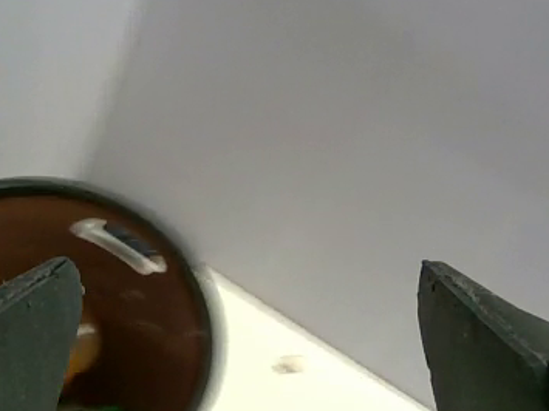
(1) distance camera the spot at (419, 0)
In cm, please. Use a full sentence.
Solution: In this image, the depth of the spot at (419, 0) is roughly 44.6 cm.
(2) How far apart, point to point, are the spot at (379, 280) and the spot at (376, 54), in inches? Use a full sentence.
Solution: In the real scene, the spot at (379, 280) and the spot at (376, 54) are separated by 9.6 in, point to point.
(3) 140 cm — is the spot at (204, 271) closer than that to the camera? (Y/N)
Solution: Y
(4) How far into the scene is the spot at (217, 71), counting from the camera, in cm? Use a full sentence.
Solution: The distance from the camera to the spot at (217, 71) is 53.8 cm.
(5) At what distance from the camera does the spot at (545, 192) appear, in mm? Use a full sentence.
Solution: In this image, the depth of the spot at (545, 192) is roughly 503 mm.
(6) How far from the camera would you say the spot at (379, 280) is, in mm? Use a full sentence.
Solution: The spot at (379, 280) is at a depth of 624 mm.
